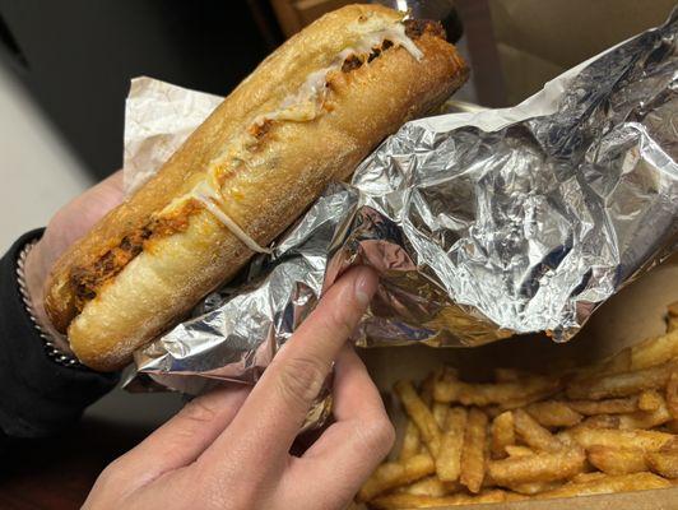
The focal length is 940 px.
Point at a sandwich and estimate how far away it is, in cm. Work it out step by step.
Location: (247, 174)
Opposite edges: (60, 330), (427, 21)
Apparent size = sqrt((427 - 60)^2 + (330 - 21)^2) = 480 px
Real size: about 21.5 cm
Distance = focal length * real size / apparent size = 940 * 21.5 / 480 = 42.1 cm
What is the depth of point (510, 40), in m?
0.581
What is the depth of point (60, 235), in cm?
57.0
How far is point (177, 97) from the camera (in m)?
0.528
